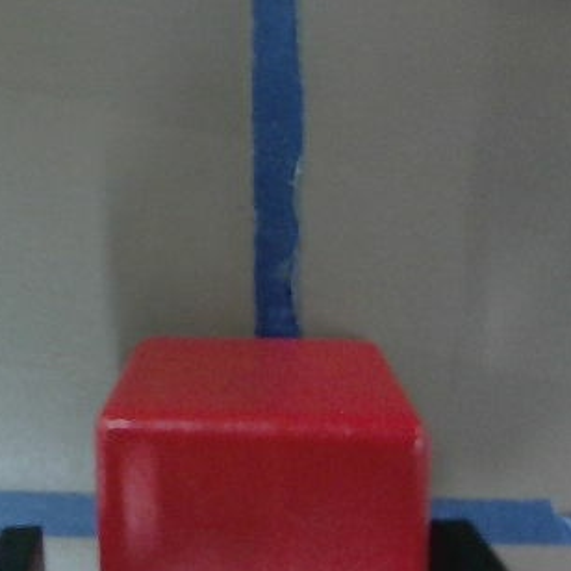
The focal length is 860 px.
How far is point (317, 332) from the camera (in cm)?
17.3
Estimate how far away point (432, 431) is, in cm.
17.4
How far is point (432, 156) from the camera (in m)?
0.165
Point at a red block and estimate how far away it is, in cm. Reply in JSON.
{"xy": [266, 464], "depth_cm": 12.7}
